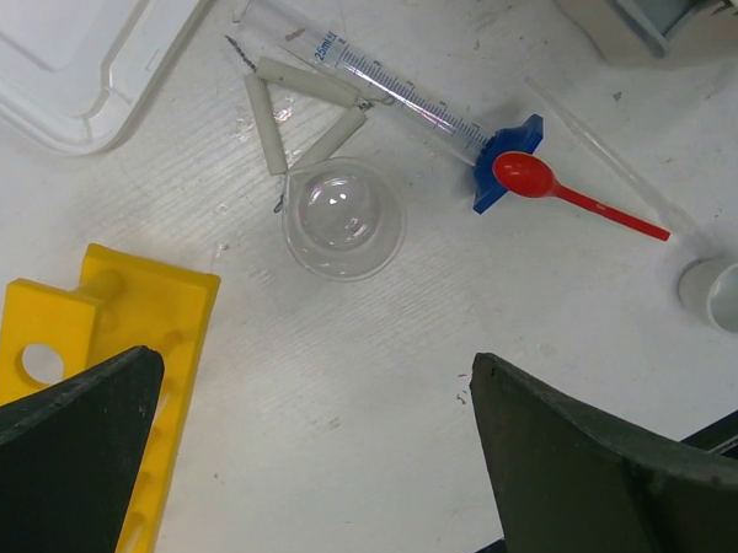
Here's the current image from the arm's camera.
distance from fingertips to the white lid seen at x=53, y=60 = 25 centimetres
distance from fingertips to the small white cup = 29 centimetres
distance from fingertips to the yellow holed tube rack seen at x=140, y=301 = 19 centimetres
